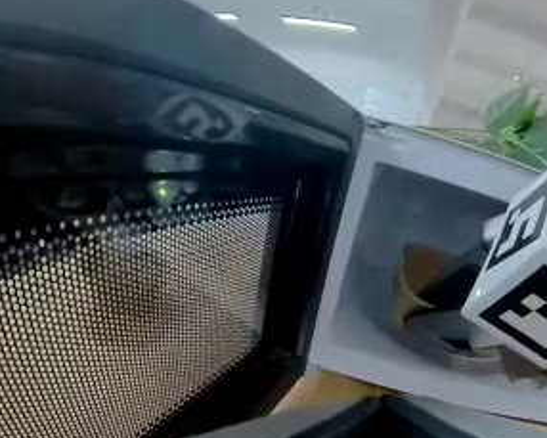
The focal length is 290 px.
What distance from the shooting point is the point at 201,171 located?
0.111 metres

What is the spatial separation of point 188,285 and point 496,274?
5.62 inches

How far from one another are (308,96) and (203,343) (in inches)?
5.19

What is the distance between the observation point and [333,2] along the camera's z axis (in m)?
4.085

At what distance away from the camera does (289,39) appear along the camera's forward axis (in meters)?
4.990

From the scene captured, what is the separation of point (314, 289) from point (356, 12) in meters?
5.278

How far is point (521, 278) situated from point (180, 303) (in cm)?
14.8

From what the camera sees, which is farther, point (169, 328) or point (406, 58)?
point (406, 58)

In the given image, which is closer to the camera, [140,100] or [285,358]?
[140,100]

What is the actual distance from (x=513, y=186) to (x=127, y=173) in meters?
0.230

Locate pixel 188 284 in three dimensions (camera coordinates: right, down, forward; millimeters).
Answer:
(-38, 27, 130)

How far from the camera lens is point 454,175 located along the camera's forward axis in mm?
186

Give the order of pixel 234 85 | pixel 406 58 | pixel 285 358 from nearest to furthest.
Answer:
pixel 234 85 → pixel 285 358 → pixel 406 58

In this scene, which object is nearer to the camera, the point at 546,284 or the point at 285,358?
the point at 546,284

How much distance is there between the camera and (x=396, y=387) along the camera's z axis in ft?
0.781

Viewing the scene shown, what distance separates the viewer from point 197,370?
148mm

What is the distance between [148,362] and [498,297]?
0.159 m

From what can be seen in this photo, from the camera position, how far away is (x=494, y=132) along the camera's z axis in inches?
9.92

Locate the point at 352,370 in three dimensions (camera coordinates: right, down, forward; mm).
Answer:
(71, 150, 255)

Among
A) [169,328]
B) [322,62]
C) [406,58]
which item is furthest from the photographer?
[322,62]

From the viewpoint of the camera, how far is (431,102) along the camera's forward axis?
3.782 m

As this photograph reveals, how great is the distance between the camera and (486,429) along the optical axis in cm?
5.1

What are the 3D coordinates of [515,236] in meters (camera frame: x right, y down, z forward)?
(0.116, 0.006, 0.107)
